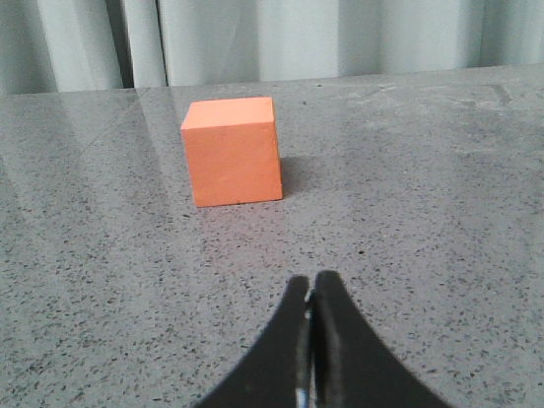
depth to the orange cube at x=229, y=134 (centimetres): 32
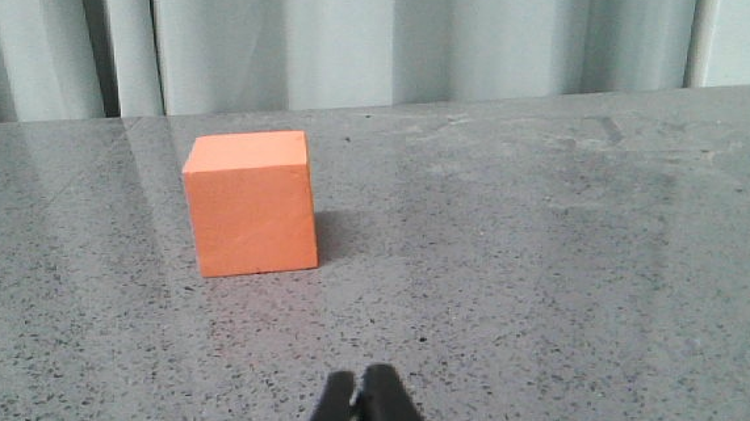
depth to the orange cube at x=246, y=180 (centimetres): 32
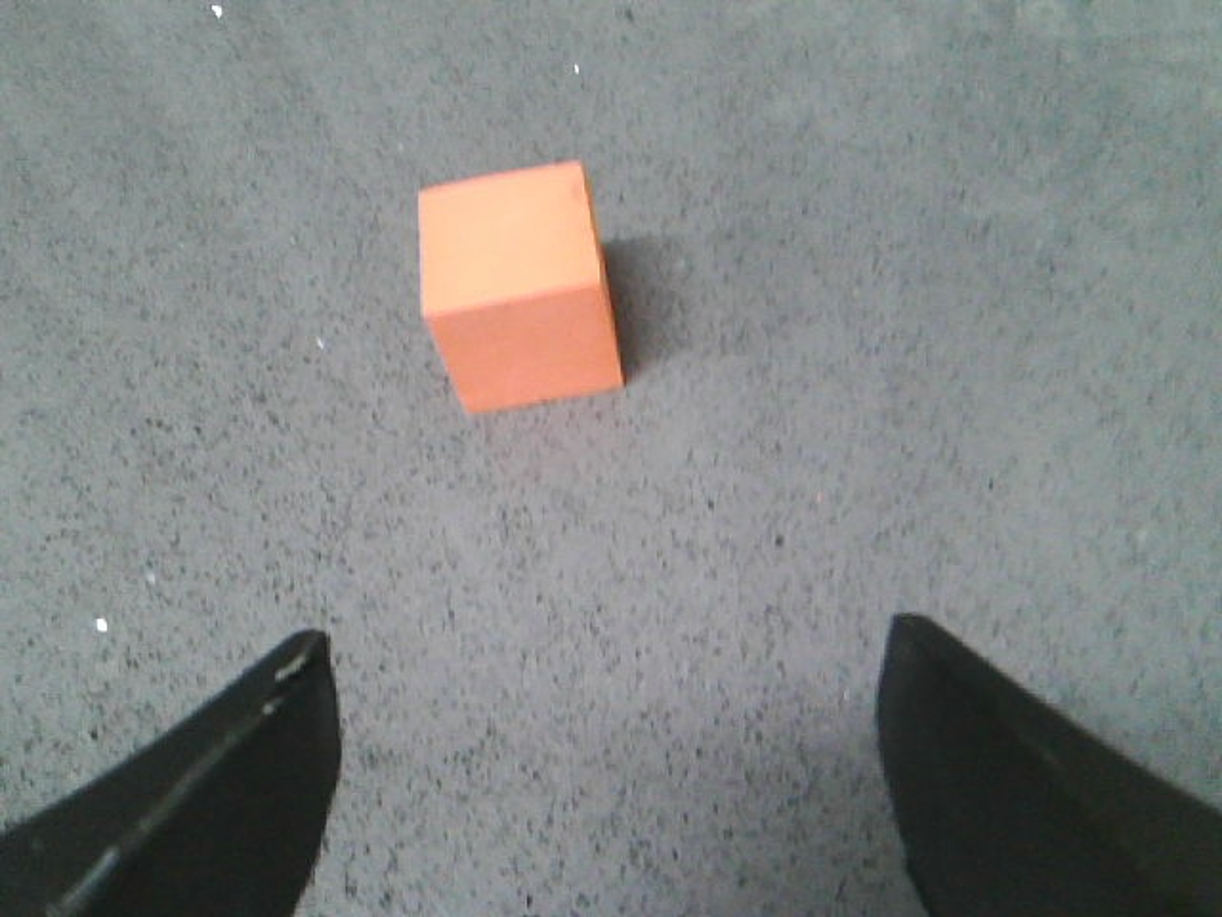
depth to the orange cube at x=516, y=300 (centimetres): 31
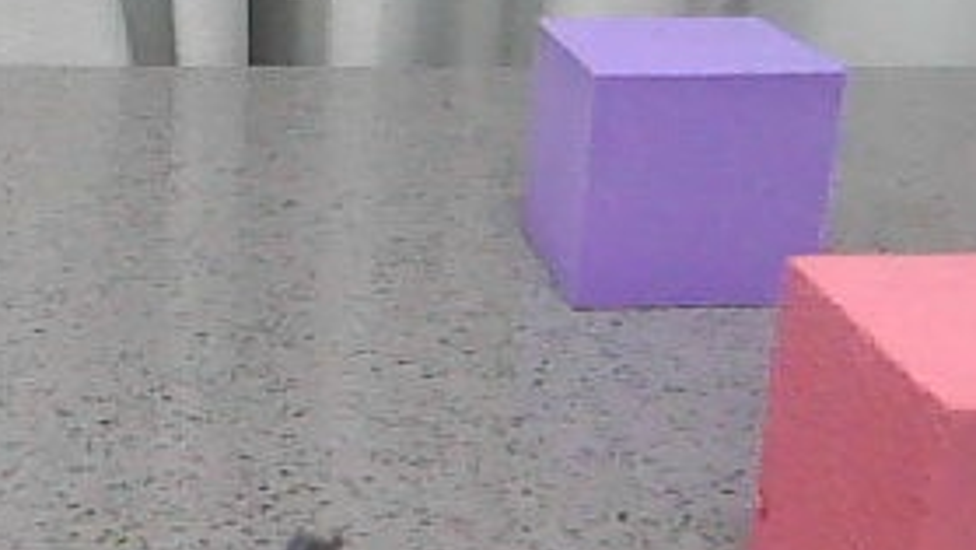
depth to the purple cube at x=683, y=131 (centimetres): 41
